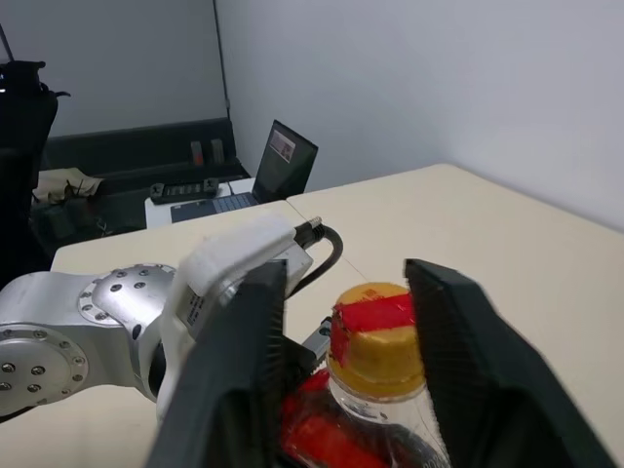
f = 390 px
(1) Is the point at <164, 295> farther from the camera than the point at <283, 186>?
A: No B: Yes
Solution: A
(2) Of the two, the point at <253, 253> and the point at <65, 325>, which is closest to the camera?
A: the point at <253, 253> B: the point at <65, 325>
Solution: A
(3) What is the direct line distance between the point at <65, 325> and the point at <283, 186>?
A: 55.3 in B: 28.7 in
Solution: B
(4) Along the viewing direction, how far away is the point at <185, 211>?
A: 23.5 in B: 37.5 in C: 14.7 in
Solution: B
(5) What's the camera's distance to the point at <147, 350>?
A: 2.6 in B: 4.5 in C: 12.8 in D: 7.5 in
Solution: D
(6) Need depth of the point at <392, 320> from the camera.
A: 2.6 in B: 6.3 in C: 4.0 in D: 1.7 in
Solution: C
